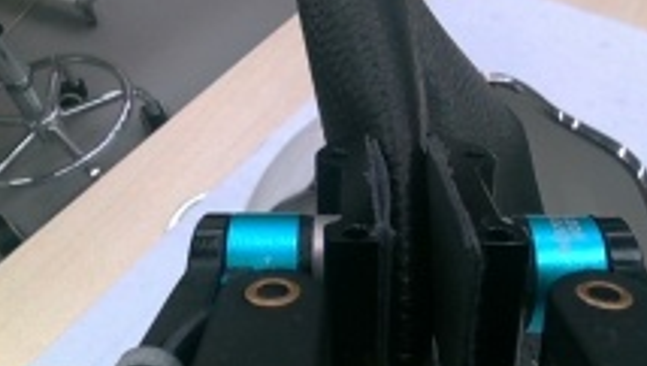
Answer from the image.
Let me know the depth of the black wallet seen at (388, 110). Answer in centimeters. Answer in JSON. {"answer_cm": 12}
When you look at this photo, can you tell me which of the two, the spot at (264, 337) or the spot at (512, 62), is positioned farther away from the camera that took it? Answer in JSON. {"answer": "spot at (512, 62)"}
I'd like the distance from the camera to the spot at (524, 334). Answer in centimeters. Answer in JSON. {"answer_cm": 8}
From the camera's point of view, is the spot at (149, 261) more than 60 centimeters away? Answer in JSON. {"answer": false}
